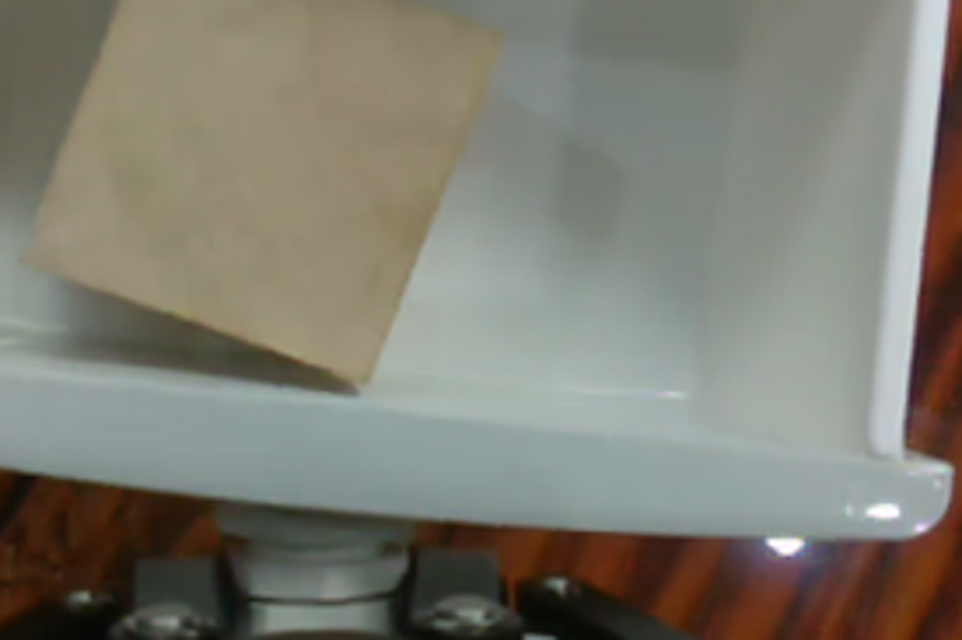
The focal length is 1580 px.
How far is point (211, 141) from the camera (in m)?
0.24
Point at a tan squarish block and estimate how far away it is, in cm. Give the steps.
Pixel: (281, 96)
Edge pixels: (90, 87), (436, 210)
Apparent size = √((436 − 90)² + (210 − 87)²) = 367 px
Real size ≈ 5.6 cm
Depth = focal length × real size ÷ apparent size = 1580 × 5.6 ÷ 367 = 24.1 cm
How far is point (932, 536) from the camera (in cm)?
40.4
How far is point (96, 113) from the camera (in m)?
0.24
